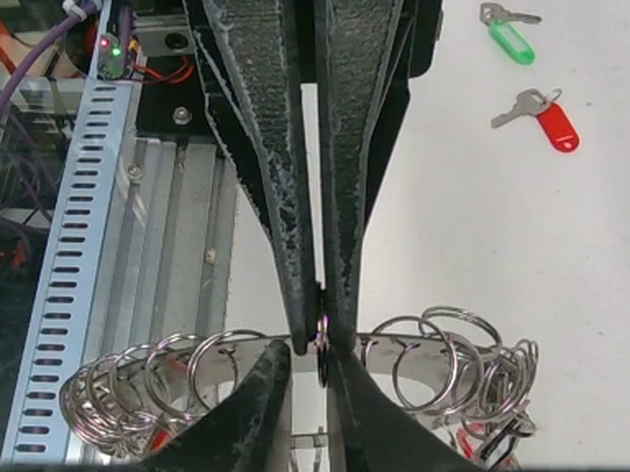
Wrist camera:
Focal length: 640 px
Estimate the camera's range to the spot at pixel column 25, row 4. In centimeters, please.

Roughly 87.1 cm.

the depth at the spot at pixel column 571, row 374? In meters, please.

Roughly 0.412 m.

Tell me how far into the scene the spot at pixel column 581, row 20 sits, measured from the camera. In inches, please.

Roughly 22.0 in.

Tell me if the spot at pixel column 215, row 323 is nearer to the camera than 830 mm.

Yes.

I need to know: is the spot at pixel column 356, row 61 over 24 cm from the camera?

No.

